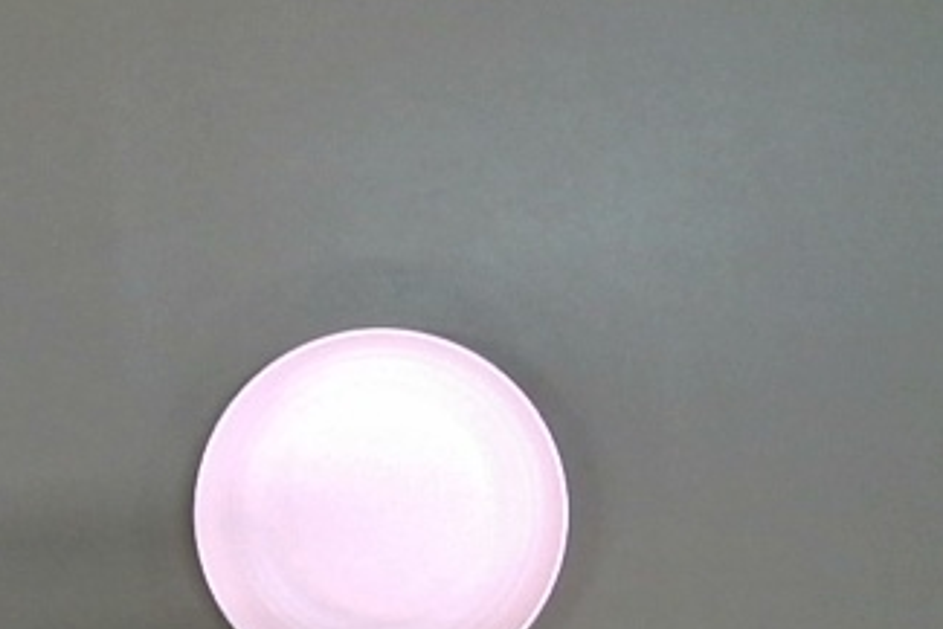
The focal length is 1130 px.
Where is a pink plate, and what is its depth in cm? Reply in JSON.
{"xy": [384, 482], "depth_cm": 60.7}
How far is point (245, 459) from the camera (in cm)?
60.3
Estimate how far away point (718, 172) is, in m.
0.60
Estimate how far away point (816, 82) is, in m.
0.60
